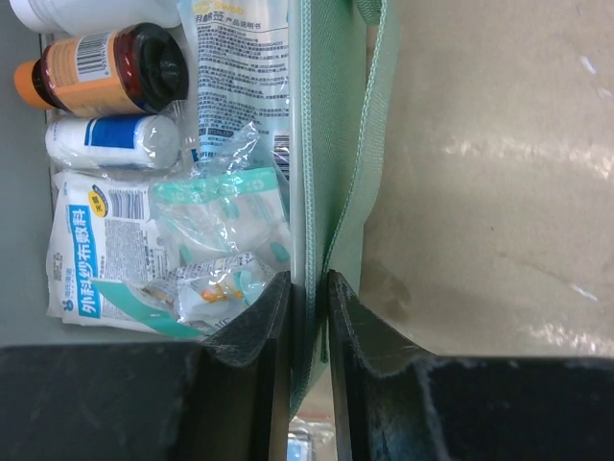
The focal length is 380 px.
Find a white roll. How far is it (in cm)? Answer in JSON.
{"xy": [139, 141], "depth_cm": 19.4}
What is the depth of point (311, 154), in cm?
12.0
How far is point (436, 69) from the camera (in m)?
0.180
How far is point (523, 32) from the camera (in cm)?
16.6
